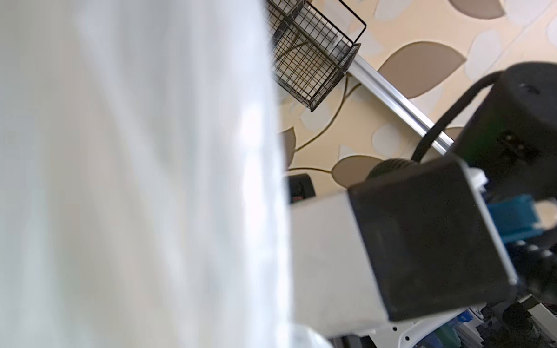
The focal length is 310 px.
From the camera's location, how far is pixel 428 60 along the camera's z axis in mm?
672

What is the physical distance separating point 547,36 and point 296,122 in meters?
0.442

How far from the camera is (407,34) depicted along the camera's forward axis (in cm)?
66.0

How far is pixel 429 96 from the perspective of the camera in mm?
691

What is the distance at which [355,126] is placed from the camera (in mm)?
716

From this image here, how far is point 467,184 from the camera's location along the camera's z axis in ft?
0.275

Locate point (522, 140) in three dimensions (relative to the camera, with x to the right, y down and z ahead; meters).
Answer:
(0.095, -0.011, 0.144)

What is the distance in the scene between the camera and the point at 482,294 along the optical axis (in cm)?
7.8

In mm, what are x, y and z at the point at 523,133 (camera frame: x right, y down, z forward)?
(94, -13, 143)

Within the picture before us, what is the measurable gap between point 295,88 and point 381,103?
21.3cm

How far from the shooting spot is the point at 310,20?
624 mm

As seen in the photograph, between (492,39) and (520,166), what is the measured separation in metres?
0.623

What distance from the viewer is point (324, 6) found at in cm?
64.1

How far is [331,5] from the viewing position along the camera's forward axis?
641 millimetres

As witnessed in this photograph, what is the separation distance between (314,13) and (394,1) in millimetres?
143

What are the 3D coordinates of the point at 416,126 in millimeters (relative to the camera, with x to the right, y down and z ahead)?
(265, -82, 686)

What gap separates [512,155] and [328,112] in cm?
57.2
